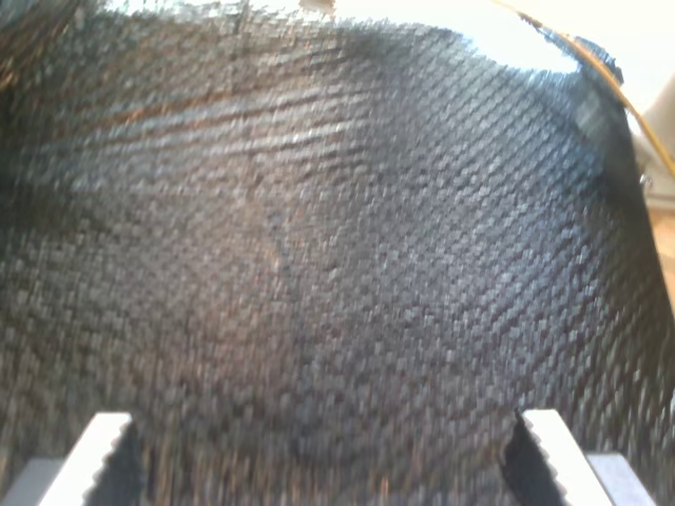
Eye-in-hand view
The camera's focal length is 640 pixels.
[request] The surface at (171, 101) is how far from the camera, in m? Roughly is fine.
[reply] Estimated at 0.45 m.
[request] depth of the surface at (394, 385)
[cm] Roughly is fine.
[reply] Estimated at 37 cm.
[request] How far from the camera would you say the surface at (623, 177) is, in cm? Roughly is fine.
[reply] 47 cm or so.
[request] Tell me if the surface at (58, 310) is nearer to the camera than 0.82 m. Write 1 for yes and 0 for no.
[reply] 1
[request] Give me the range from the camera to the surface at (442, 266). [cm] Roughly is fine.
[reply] It's 41 cm away.
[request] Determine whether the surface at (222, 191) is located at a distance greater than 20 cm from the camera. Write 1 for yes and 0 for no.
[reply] 1
